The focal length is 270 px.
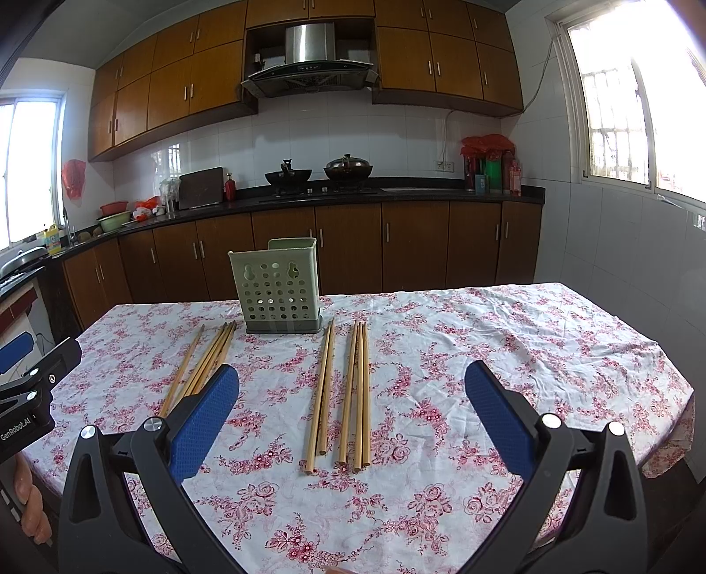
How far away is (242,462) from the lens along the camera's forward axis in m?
0.208

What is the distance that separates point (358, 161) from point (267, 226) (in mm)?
696

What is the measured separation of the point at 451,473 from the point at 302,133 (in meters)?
2.142

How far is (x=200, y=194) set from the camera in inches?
72.23

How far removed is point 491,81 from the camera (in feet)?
4.435

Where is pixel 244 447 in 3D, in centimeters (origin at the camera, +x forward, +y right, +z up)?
(22.5, -10.9, -16.2)

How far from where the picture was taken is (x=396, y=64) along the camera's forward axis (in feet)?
4.345

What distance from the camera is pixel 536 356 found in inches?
12.78

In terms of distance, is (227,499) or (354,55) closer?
(227,499)

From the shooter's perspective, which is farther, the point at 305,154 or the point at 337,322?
the point at 305,154

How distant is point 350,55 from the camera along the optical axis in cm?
156.6

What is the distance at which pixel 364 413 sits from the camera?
0.269 meters

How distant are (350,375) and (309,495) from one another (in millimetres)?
167

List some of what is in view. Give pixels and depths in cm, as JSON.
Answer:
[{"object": "pale green perforated utensil holder", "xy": [278, 286], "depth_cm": 40.2}, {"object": "floral-clothed table", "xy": [484, 352], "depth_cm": 35.5}]

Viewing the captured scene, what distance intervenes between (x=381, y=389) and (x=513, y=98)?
2.203 metres

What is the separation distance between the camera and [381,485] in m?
0.191

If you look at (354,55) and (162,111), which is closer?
(162,111)

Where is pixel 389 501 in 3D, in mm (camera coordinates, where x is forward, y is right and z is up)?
(174, 31, -179)
